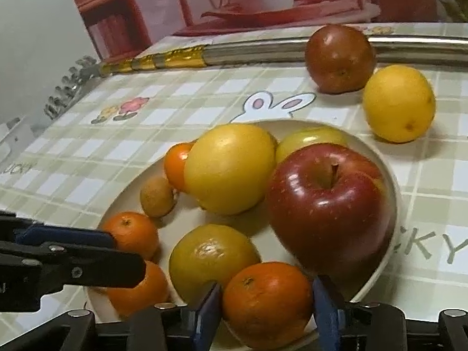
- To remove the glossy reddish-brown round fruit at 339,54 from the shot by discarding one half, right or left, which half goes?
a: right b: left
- a
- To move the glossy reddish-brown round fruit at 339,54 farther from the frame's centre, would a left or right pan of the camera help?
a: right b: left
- b
